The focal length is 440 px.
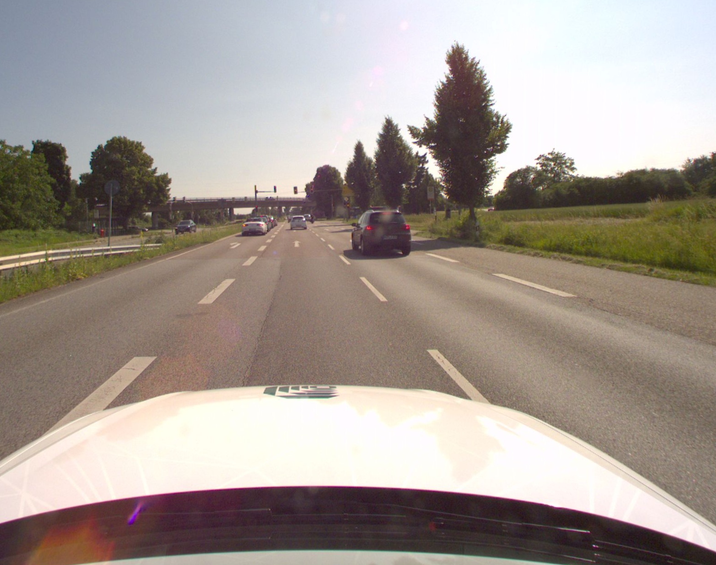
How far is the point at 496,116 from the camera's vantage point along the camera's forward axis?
2762cm

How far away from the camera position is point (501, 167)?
89.6 ft

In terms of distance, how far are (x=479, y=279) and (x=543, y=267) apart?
3.12m

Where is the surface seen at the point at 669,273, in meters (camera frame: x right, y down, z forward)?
(6.93, -0.31, 11.30)

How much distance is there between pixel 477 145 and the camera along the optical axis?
26.6 metres

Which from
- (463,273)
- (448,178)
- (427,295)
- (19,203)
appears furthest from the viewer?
(19,203)

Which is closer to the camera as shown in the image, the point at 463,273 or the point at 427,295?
the point at 427,295

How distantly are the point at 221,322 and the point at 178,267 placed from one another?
25.6 feet

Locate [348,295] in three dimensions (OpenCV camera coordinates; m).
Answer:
(-0.23, 0.22, 8.51)

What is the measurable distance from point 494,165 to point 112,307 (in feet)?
82.8

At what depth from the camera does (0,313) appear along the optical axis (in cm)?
686

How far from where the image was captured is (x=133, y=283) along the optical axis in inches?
400

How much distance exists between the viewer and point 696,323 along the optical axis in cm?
675

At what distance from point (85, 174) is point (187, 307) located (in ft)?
221

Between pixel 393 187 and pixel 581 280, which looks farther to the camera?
pixel 393 187

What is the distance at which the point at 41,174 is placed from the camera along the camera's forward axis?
49.6 meters

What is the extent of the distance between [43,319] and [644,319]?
8825 mm

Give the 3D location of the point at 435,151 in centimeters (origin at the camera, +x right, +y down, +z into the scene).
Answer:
(488, -842, 2904)

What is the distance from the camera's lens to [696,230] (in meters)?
14.3

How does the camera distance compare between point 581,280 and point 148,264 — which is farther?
point 148,264

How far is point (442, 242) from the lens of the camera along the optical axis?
24.3 meters

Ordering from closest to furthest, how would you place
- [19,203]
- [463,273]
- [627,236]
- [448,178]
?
[463,273] → [627,236] → [448,178] → [19,203]

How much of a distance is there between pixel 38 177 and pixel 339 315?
57783 millimetres
